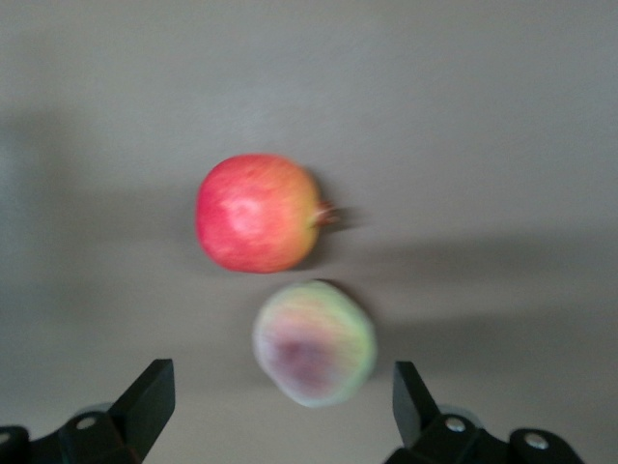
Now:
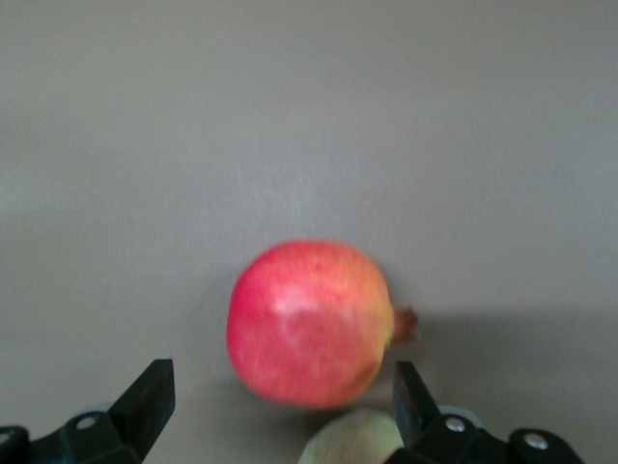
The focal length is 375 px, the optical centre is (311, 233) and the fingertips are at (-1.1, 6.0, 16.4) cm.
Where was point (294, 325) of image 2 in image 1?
[237, 215]
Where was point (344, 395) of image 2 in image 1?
[276, 261]
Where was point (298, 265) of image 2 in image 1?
[238, 172]
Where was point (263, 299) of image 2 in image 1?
[215, 198]
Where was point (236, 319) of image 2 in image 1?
[200, 213]
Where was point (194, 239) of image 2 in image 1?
[172, 161]
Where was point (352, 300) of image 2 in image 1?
[277, 195]
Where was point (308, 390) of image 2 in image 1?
[250, 259]
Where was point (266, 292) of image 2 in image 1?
[217, 193]
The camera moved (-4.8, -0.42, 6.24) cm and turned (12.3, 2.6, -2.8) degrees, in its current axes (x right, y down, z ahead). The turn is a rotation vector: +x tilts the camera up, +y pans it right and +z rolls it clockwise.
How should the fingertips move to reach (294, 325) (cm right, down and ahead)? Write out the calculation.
In image 1: (237, 215)
Lens distortion: small
With the camera's turn undone = (237, 215) rotated by (-12.3, -2.6, 2.8) degrees = (217, 292)
Shift in x = 217 - 294 = -77 px
Pixels from centre = 217 - 311 = -94 px
Depth = (focal length × move right - pixels from centre × move ahead) / shift = (375 × (-4.8) - (-94) × 6.24) / (-77) = (-1800 - (-586.56)) / (-77) = -1213.44 / (-77) = 15.8 cm
Right of the camera = (x - centre x) × depth / focal length = (294 - 311) × 15.8 / 375 = -0.7 cm
Down from the camera = (y - centre y) × depth / focal length = (325 - 233) × 15.8 / 375 = 3.9 cm
From the fingertips = (right, down, depth) - fingertips = (-0.7, 3.9, 15.8) - (-1.1, 6.0, 16.4) = (0.4, -2.1, -0.6) cm
Would closing now pinch that exact spot? no
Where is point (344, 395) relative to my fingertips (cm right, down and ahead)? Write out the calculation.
In image 1: (276, 261)
Lens distortion: small
With the camera's turn undone = (276, 261) rotated by (-12.3, -2.6, 2.8) degrees = (254, 343)
Shift in x = 254 - 344 = -90 px
Pixels from centre = 254 - 311 = -57 px
Depth = (focal length × move right - pixels from centre × move ahead) / shift = (375 × (-4.8) - (-57) × 6.24) / (-90) = (-1800 - (-355.68)) / (-90) = -1444.32 / (-90) = 16.0 cm
Right of the camera = (x - centre x) × depth / focal length = (344 - 311) × 16.0 / 375 = 1.4 cm
Down from the camera = (y - centre y) × depth / focal length = (395 - 233) × 16.0 / 375 = 6.9 cm
From the fingertips = (right, down, depth) - fingertips = (1.4, 6.9, 16.0) - (-1.1, 6.0, 16.4) = (2.5, 0.9, -0.4) cm
Would closing now pinch that exact spot? maybe
